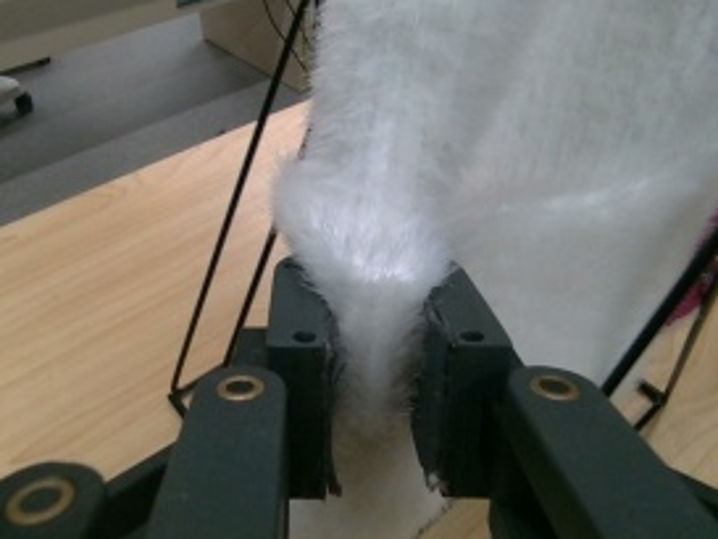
Query: Let me know the depth of the spot at pixel (143, 398). Measure in cm.
Result: 28.3 cm
Query: What distance is the spot at pixel (38, 69) from the camera at (cm)?
Result: 180.3 cm
Query: Could you estimate how far the spot at pixel (277, 135) is from the camera (cm)?
Result: 46.9 cm
Query: Which is the closer of the two, the spot at pixel (9, 351) or the spot at pixel (309, 414)?
Result: the spot at pixel (309, 414)
Query: Which is closer to the camera if you compare the spot at pixel (669, 445) and the spot at pixel (445, 135)?
Result: the spot at pixel (445, 135)
